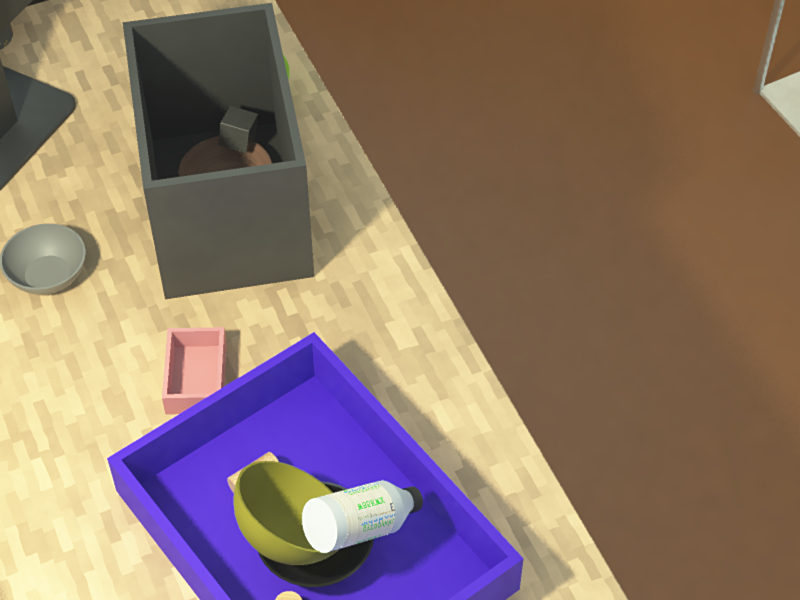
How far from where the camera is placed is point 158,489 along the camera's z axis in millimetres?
1917

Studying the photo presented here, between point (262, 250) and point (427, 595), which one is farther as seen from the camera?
point (262, 250)

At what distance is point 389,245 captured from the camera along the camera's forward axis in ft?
7.06

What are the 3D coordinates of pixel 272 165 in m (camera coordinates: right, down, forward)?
(-0.156, -0.165, 1.945)

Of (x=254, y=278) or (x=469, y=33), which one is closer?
(x=254, y=278)

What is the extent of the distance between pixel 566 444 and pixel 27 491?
1177 mm

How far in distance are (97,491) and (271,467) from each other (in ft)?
0.75

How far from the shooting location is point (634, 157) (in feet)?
10.66

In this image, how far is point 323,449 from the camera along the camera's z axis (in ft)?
6.40

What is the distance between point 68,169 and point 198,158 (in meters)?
0.19

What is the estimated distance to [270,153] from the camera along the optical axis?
7.390 ft

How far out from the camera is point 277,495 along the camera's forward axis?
6.113ft

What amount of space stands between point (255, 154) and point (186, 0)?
365 mm

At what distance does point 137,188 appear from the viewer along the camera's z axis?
2.22 meters

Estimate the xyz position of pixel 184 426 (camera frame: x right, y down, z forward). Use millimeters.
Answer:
(-258, 151, 1899)

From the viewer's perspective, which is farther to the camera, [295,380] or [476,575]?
[295,380]

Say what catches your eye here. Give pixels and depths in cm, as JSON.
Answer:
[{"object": "bottle", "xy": [358, 514], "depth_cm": 175.2}, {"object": "cube", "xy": [238, 129], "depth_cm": 218.4}]

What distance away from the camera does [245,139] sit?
2.19 m
